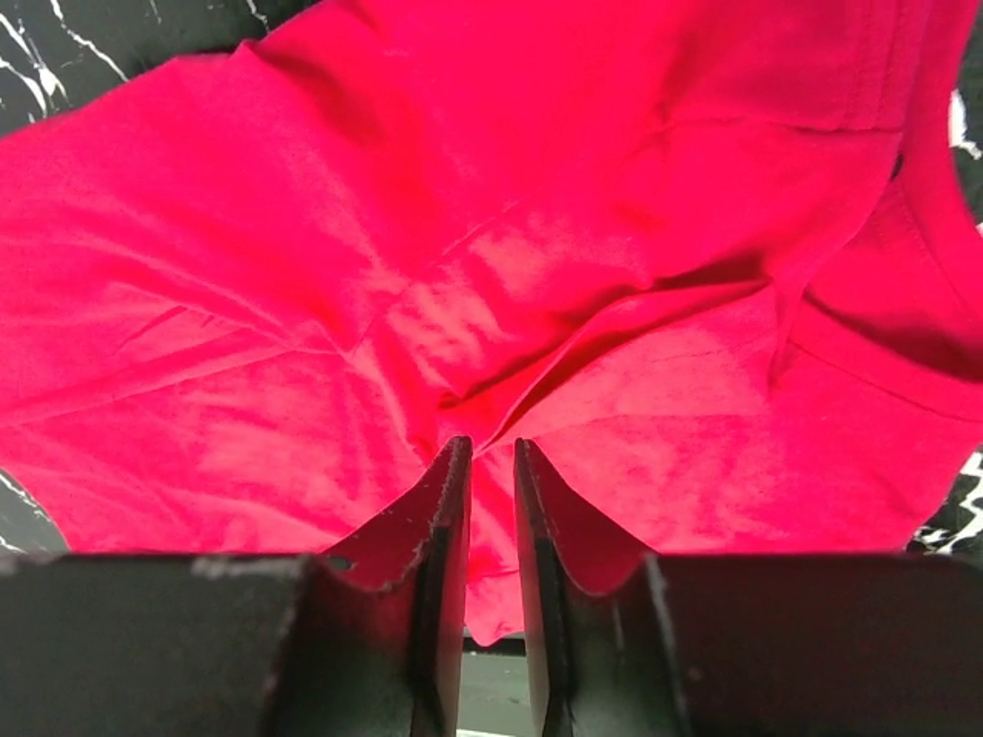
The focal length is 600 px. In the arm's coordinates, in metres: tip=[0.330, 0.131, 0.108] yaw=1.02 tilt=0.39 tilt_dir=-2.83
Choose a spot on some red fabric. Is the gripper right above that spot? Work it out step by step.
Red fabric: at (616, 234)
Where the gripper would land: (566, 289)
Error right in the picture ≈ 0.016 m
Error up in the picture ≈ 0.024 m
Picture right, in the arm's axes = (cos(yaw), sin(yaw)) = (cos(1.02), sin(1.02)) = (0.523, 0.852)
Picture up, in the arm's axes = (-sin(yaw), cos(yaw)) = (-0.852, 0.523)
Move = error right × picture right + error up × picture up = 0.016 × (0.523, 0.852) + 0.024 × (-0.852, 0.523) = (-0.012, 0.026) m
Target = tip + move = (0.330, 0.131) + (-0.012, 0.026) = (0.318, 0.157) m
Distance to move = √((-0.012)² + 0.026²) = 0.029 m
Lined up (within 0.02 m)? 0.029 ≥ 0.02, so no
